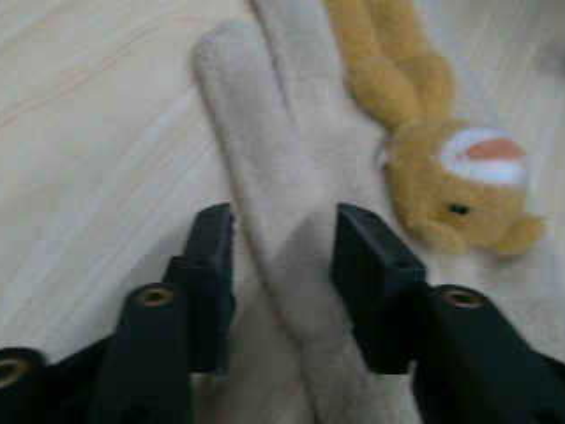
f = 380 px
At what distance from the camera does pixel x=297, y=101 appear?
approximately 141mm
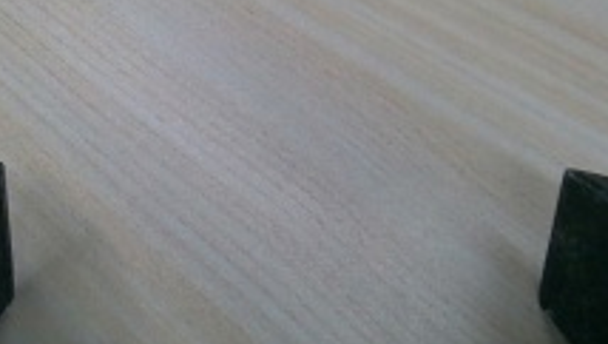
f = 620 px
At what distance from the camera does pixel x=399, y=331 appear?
approximately 102mm
